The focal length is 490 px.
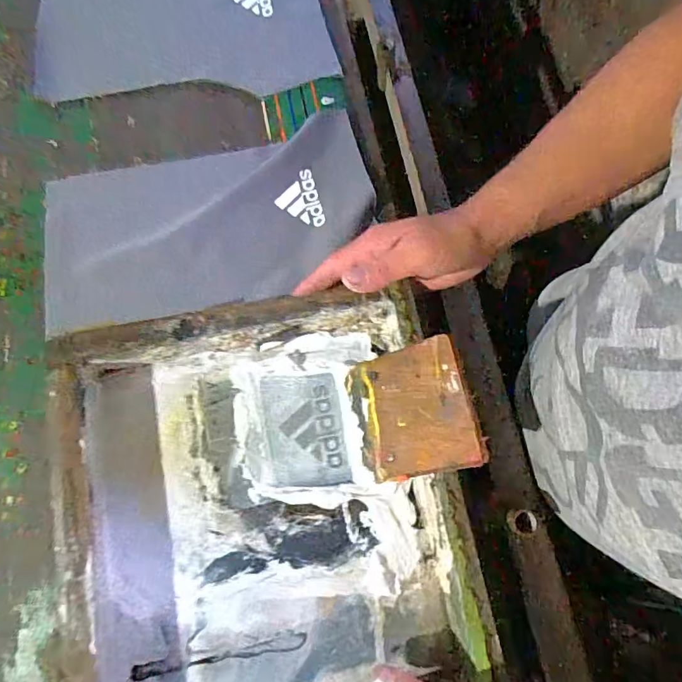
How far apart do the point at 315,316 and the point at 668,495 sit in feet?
0.930

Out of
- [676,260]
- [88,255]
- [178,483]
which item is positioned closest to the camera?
[676,260]

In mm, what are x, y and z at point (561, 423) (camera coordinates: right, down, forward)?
(173, 65, 383)

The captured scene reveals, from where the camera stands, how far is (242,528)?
1.310 ft

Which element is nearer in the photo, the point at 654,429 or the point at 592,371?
the point at 654,429

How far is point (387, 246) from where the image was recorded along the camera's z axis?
398 mm

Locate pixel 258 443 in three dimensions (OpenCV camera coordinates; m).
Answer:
(-0.073, 0.090, 0.425)

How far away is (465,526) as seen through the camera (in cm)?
38.3

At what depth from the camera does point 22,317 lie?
51.8cm

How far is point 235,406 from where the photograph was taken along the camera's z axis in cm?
43.4

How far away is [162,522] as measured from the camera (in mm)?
395

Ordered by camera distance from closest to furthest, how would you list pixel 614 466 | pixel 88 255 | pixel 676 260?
pixel 676 260
pixel 614 466
pixel 88 255

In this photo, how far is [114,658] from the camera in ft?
1.162

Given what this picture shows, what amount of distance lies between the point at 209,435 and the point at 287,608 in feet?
0.503

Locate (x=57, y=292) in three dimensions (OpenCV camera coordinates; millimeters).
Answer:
(-307, -53, 523)

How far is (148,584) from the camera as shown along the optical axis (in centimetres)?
37.5

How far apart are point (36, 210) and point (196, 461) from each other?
37.5 cm

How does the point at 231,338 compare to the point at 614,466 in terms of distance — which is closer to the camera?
the point at 614,466

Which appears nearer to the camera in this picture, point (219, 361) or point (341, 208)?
point (219, 361)

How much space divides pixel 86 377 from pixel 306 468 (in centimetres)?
19.7

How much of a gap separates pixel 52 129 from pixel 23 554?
0.478 meters

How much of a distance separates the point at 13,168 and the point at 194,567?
0.510 metres

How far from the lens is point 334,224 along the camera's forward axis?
544 millimetres
